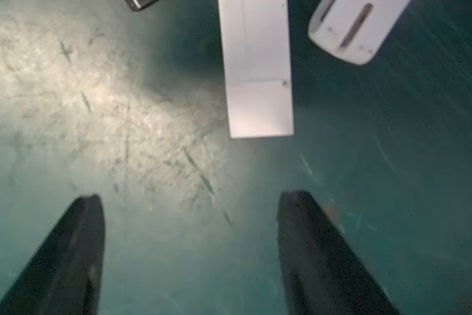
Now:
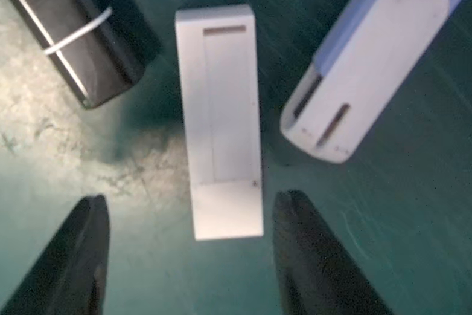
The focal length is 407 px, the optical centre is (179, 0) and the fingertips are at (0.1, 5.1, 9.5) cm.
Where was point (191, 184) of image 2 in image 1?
[227, 84]
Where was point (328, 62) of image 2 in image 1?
out of view
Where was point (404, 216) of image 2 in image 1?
[429, 127]
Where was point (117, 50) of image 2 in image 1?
out of view
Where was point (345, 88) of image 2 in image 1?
out of view
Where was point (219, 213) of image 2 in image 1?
[253, 112]
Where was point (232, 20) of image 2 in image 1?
out of view
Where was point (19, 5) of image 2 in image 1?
out of view
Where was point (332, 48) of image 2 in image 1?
out of view
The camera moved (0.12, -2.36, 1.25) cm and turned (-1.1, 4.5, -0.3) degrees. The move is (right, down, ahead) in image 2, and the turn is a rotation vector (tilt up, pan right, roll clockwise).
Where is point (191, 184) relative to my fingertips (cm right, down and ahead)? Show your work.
In image 1: (227, 84)
Lens distortion: small
Without the rotation = (227, 84) rotated by (1.1, -4.5, 0.3) degrees = (194, 76)
Parallax in y = 76 - 184 = -108 px
Pixels from centre = 76 - 0 = 76 px
Depth = (focal length * move down - pixels from centre * move ahead) / parallax = (407 * (-2.36) - 76 * 1.25) / (-108) = (-960.52 - 95) / (-108) = -1055.52 / (-108) = 9.8 cm
Right of the camera: about 0.3 cm
Down from the camera: about 4.1 cm
Offset = (right, down, depth) - fingertips = (0.3, 4.1, 9.8) - (0.1, 5.1, 9.5) = (0.2, -1.0, 0.3) cm
Between the fingers? maybe
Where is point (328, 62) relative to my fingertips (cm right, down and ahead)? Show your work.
In image 1: out of view, so can't triangulate
Depth by eye: about 9.6 cm
Right of the camera = (x - centre x) * depth / focal length = (328 - 179) * 9.6 / 407 = 3.5 cm
Down from the camera = (y - centre y) * depth / focal length = (62 - 0) * 9.6 / 407 = 1.5 cm
Offset = (right, down, depth) - fingertips = (3.5, 1.5, 9.6) - (0.1, 5.1, 9.5) = (3.4, -3.6, 0.1) cm
Between the fingers? no
